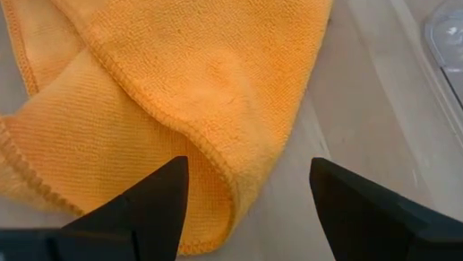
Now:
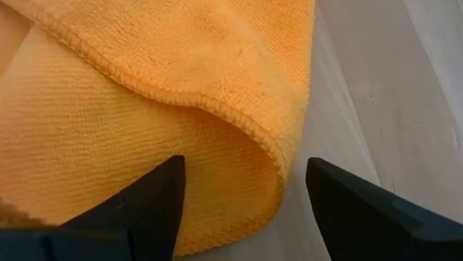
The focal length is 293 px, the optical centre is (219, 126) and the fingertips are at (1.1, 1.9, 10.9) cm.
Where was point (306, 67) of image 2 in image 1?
[287, 126]
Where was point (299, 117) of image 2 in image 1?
[265, 163]
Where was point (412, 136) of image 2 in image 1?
[378, 176]
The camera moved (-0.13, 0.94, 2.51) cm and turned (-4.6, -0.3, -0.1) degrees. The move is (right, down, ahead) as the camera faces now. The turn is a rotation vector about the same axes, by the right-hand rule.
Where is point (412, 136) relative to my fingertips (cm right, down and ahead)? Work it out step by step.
Match in image 1: (378, 176)
Lens distortion: small
Corrected for the turn = (378, 176) rotated by (4.6, 0.3, 0.1) degrees = (378, 152)
Parallax in x = 378 - 412 = -34 px
Pixels from centre = 378 - 219 = 159 px
Depth = (focal length * move right - pixels from centre * move ahead) / parallax = (293 * (-0.13) - 159 * 2.51) / (-34) = (-38.09 - 399.09) / (-34) = -437.18 / (-34) = 12.9 cm
Right of the camera = (x - centre x) * depth / focal length = (412 - 219) * 12.9 / 293 = 8.5 cm
Down from the camera = (y - centre y) * depth / focal length = (136 - 126) * 12.9 / 293 = 0.4 cm
From the fingertips = (right, down, depth) - fingertips = (8.5, 0.4, 12.9) - (1.1, 1.9, 10.9) = (7.4, -1.5, 2.0) cm
Between the fingers? no
